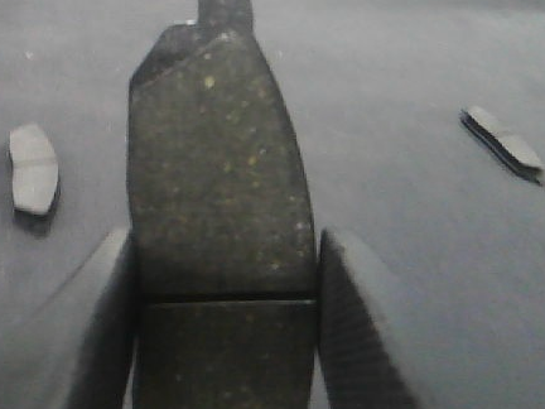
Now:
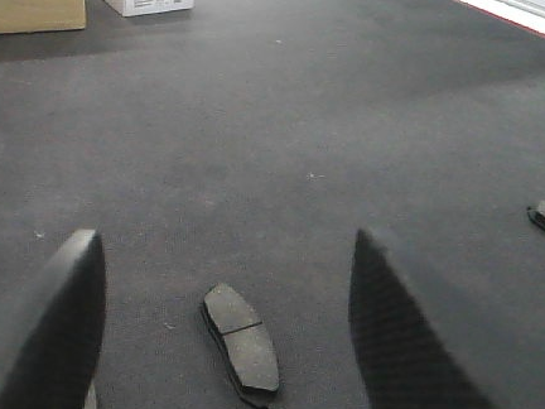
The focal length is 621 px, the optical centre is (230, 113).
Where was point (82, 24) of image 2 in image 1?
out of view
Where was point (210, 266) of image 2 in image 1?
hidden
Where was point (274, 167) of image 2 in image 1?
hidden
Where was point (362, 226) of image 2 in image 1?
[312, 99]
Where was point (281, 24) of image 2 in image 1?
out of view
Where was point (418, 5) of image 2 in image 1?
out of view
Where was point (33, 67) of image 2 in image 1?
out of view
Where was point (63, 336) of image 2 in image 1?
on the gripper
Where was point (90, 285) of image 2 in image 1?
on the gripper
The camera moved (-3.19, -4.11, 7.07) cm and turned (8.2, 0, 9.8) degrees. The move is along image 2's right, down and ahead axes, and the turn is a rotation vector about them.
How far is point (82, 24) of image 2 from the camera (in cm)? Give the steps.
In image 1: out of view, so can't triangulate
Depth ≈ 103.9 cm
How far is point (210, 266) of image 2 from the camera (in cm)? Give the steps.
In image 1: hidden, so can't triangulate
Depth ≈ 51.7 cm
